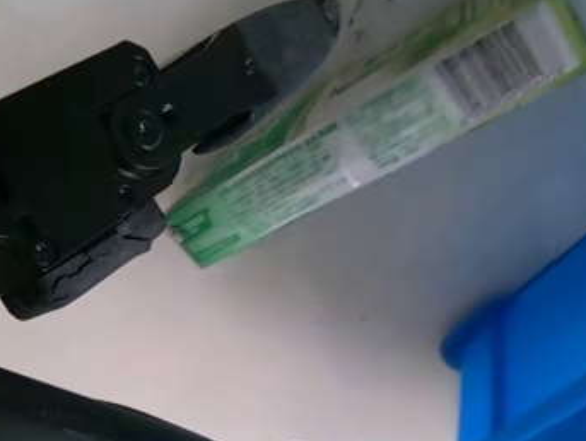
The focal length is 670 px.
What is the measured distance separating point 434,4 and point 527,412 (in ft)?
0.43

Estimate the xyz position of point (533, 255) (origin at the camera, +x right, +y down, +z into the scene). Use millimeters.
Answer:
(93, 14, 267)

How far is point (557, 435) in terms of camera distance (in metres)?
0.28

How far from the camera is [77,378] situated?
1.121 ft

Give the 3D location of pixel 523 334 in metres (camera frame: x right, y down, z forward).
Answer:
(0.085, 0.042, 0.252)

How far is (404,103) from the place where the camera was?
0.19m

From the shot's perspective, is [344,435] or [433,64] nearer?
[433,64]

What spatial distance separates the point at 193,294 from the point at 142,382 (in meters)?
0.07

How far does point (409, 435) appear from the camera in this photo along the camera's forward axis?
336mm

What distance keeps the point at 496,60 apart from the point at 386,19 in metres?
0.05

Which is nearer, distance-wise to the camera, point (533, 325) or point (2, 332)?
point (533, 325)

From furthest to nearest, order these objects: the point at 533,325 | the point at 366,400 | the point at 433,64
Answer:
1. the point at 366,400
2. the point at 533,325
3. the point at 433,64

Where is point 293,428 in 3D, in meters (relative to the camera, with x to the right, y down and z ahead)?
(0.000, 0.109, 0.345)

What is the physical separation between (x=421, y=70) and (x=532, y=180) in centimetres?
8.2

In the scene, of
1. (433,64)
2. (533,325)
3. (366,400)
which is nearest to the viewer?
(433,64)

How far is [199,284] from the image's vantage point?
29.5cm

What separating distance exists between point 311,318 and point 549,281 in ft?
0.32

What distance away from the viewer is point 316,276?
285 mm

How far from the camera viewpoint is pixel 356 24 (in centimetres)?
22.3

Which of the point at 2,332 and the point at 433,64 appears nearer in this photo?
the point at 433,64

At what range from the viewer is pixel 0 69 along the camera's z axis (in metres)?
0.24

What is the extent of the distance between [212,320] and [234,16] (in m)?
0.14

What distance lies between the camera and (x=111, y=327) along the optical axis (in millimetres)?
316
